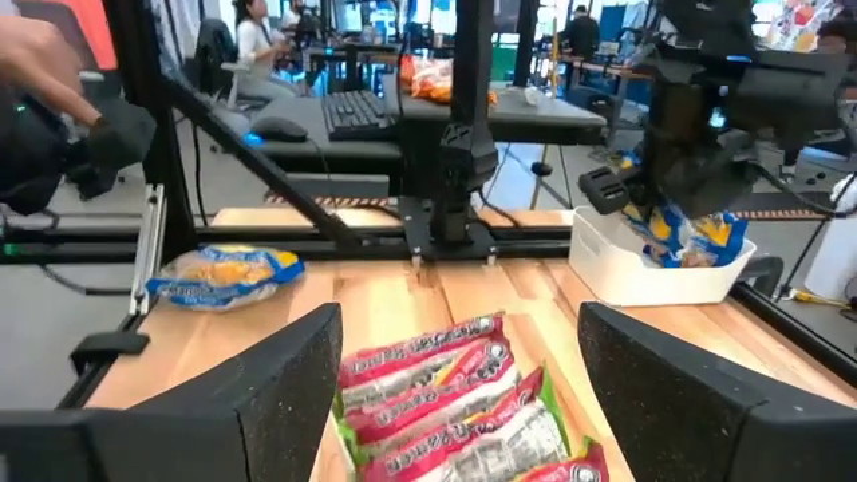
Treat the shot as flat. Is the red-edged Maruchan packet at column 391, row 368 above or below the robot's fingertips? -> The red-edged Maruchan packet at column 391, row 368 appears below the robot's fingertips in the shot.
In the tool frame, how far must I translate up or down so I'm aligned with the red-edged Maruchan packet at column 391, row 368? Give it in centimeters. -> Shift 11.2 cm down.
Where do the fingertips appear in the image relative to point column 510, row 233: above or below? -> In the image, the fingertips are below point column 510, row 233.
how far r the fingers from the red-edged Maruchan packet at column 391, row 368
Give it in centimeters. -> 17.3 cm away.
